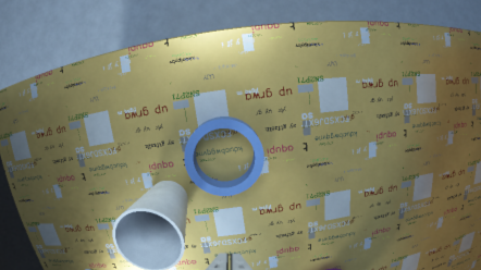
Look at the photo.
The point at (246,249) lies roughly twenty-eight centimetres from the fingertips.
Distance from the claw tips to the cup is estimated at twenty-three centimetres.
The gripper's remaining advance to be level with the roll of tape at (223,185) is twenty-one centimetres.
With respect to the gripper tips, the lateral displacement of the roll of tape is one centimetre left.
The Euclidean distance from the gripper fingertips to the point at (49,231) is forty-one centimetres.
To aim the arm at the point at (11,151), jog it thirty-seven centimetres left and zero centimetres up.
